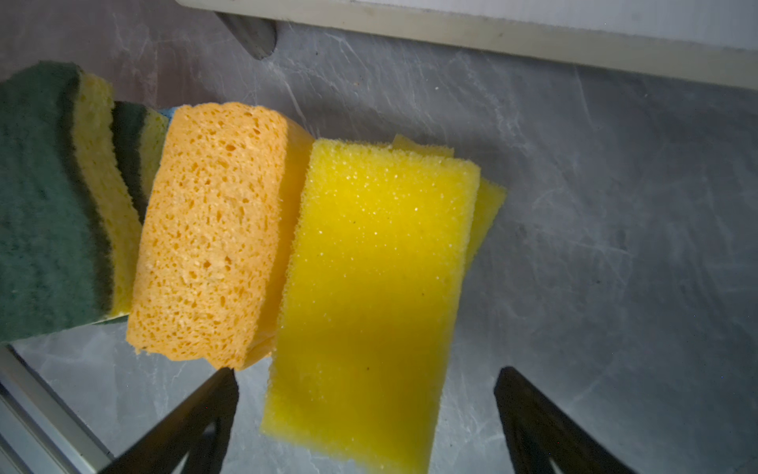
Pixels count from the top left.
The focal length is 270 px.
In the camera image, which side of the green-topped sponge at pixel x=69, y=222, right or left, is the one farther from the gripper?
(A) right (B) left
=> (B)
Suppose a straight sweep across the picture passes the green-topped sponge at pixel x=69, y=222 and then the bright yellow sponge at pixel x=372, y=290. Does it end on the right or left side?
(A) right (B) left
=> (A)
